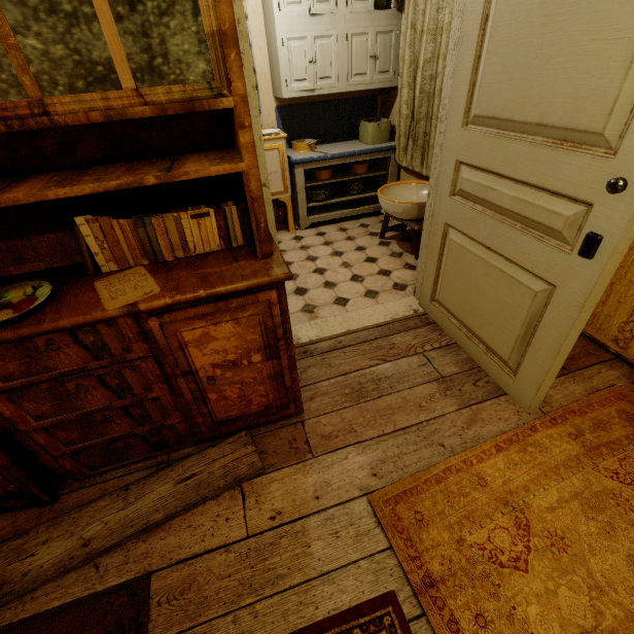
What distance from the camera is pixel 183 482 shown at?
1.61 meters

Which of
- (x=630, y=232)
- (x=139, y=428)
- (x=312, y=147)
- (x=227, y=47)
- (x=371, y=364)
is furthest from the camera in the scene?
(x=312, y=147)

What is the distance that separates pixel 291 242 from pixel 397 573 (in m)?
3.20

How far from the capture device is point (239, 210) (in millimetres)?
1483

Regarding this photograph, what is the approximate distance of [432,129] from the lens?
315cm

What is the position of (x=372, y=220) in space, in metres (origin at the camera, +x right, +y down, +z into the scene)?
(0.69, -1.21, 4.18)

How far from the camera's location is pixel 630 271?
1.95 metres

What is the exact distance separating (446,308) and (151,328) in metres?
1.87

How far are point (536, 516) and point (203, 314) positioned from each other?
1.67 meters

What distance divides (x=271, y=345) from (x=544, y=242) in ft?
4.35

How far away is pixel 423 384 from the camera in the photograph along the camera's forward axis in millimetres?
2055

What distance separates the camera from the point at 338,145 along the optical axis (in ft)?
13.1

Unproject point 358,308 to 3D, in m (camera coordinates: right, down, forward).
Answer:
(0.34, -0.07, 2.73)

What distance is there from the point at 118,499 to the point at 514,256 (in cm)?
227

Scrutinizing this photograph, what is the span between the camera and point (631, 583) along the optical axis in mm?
1232

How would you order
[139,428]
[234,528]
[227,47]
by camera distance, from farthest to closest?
[139,428] > [234,528] > [227,47]

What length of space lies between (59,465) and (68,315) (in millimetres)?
908

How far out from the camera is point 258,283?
4.35ft

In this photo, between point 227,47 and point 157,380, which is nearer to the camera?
point 227,47

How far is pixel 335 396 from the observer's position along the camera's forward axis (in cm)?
202

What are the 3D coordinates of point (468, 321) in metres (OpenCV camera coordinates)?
(0.97, 0.03, 2.11)

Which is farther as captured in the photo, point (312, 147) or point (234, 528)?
point (312, 147)
